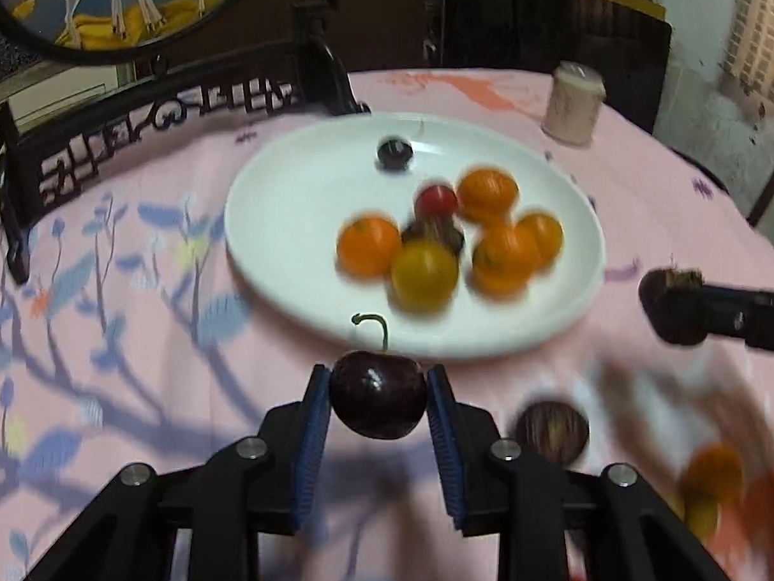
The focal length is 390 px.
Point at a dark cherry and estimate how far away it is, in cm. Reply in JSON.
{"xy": [377, 394], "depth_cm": 10.9}
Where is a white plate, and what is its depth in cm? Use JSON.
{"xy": [281, 228], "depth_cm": 25.8}
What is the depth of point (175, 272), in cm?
23.9
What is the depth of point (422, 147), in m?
0.337
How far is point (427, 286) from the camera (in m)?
0.197
